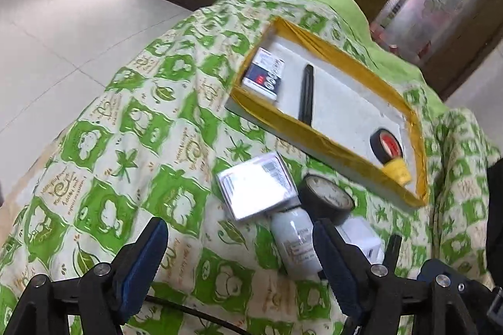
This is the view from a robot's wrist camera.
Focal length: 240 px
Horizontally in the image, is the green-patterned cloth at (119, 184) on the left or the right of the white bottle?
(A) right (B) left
(B)

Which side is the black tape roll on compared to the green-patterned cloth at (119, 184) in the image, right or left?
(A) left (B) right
(B)

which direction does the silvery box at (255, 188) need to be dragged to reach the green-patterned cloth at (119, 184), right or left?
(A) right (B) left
(B)

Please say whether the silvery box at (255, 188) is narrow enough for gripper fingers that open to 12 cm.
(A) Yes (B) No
(A)

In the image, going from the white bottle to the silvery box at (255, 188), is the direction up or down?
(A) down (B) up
(B)

